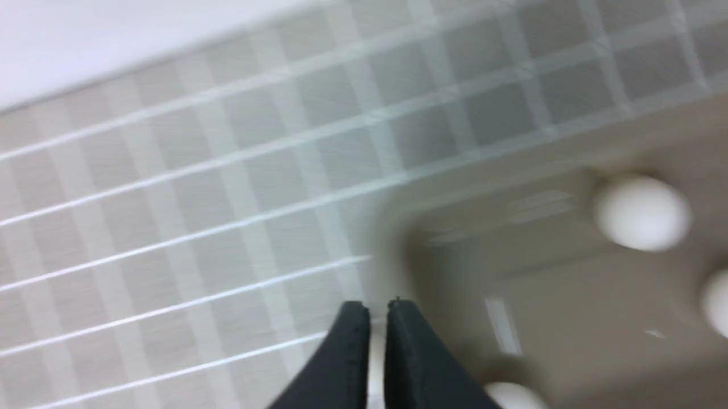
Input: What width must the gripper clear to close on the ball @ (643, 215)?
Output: ~5.8 centimeters.
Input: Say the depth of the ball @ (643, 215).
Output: ~28.8 centimeters.
